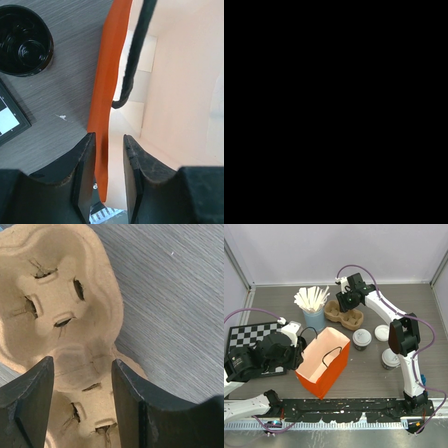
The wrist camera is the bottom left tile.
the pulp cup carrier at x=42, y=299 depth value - 178mm
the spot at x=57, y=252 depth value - 155mm
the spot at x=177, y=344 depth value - 233mm
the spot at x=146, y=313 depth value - 227mm
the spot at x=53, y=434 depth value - 175mm
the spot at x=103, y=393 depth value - 202mm
